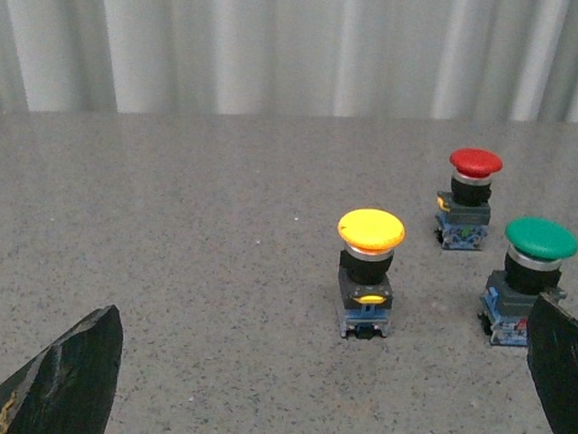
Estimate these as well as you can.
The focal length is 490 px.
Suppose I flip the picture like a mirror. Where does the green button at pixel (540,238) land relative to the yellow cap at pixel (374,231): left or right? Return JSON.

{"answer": "left"}

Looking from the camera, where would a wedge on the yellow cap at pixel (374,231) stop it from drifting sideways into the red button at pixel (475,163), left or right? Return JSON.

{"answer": "right"}

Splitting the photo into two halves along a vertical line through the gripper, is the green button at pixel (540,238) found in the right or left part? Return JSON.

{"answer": "right"}

